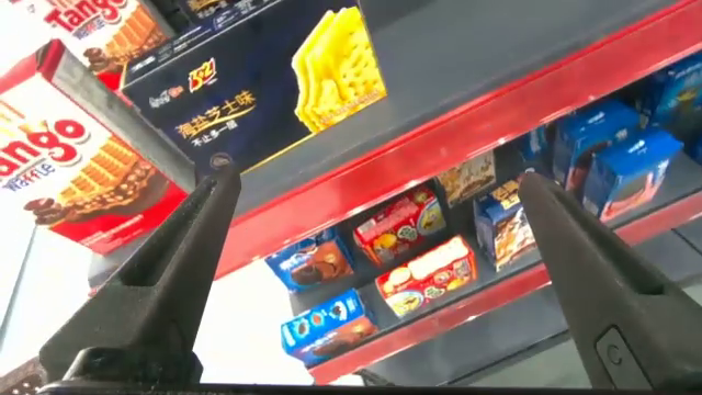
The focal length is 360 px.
the point at [215, 211] vs the point at [512, 364] nearer - The point at [215, 211].
the point at [67, 209] camera depth - 24.6 centimeters.
farther from viewpoint the point at [528, 375] vs the point at [157, 78] - The point at [528, 375].
Euclidean the point at [512, 364]–the point at [157, 78] - 100.8 centimeters.
d(the point at [128, 149], the point at [115, 134]) - 1.2 centimeters.
the point at [128, 149] range from camera - 23.3 centimeters.
the point at [67, 209] distance from the point at [215, 211] - 21.2 centimeters.
the point at [115, 134] camera range - 22.4 centimeters.
